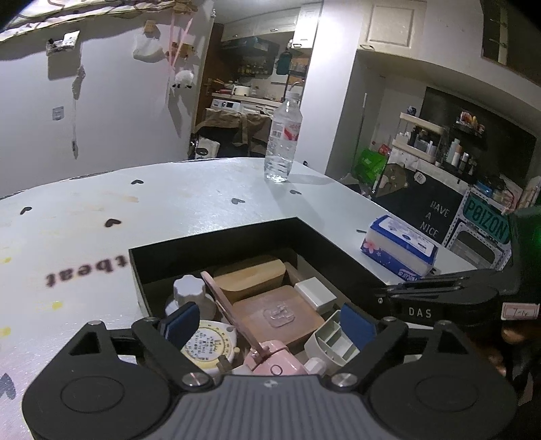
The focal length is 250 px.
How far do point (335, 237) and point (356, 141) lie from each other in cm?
172.7

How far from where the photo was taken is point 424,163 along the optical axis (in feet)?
4.309

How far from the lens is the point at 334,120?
1.641 meters

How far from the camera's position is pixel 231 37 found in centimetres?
232.0

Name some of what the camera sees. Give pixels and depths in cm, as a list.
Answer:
- wooden block (250, 276): 26.3 cm
- round yellow-rimmed tin (210, 347): 18.9 cm
- white-capped jar (189, 292): 21.0 cm
- open black box (216, 260): 26.4 cm
- white divided tray (333, 340): 21.9 cm
- small white box (314, 292): 26.5 cm

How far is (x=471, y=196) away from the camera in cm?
107.4

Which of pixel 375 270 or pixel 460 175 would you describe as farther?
pixel 460 175

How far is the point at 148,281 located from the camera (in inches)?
8.84

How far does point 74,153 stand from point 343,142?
1.743 meters

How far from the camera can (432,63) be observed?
95.2cm

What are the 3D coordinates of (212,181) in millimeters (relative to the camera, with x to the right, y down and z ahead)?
(-127, -145, 533)

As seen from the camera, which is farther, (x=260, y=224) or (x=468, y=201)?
(x=468, y=201)

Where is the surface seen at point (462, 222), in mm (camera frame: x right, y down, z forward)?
(1111, -141, 1154)

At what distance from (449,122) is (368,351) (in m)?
1.984

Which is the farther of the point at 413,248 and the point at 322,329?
the point at 413,248

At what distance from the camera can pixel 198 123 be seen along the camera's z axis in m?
1.114

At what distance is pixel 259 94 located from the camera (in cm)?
273.4

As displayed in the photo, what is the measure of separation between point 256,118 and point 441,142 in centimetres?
116.3
